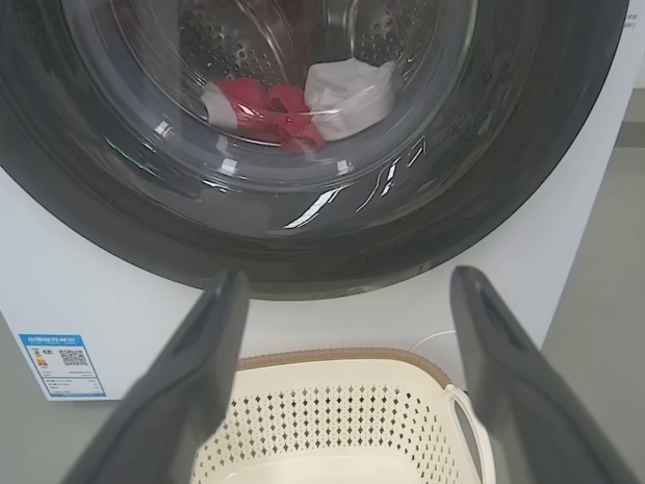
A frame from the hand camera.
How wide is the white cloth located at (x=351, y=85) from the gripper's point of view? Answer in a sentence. The white cloth located at (x=351, y=85) is roughly 8.7 cm across.
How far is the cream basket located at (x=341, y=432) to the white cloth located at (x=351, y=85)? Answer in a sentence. A string stretched from the cream basket located at (x=341, y=432) to the white cloth located at (x=351, y=85) would measure 36.5 cm.
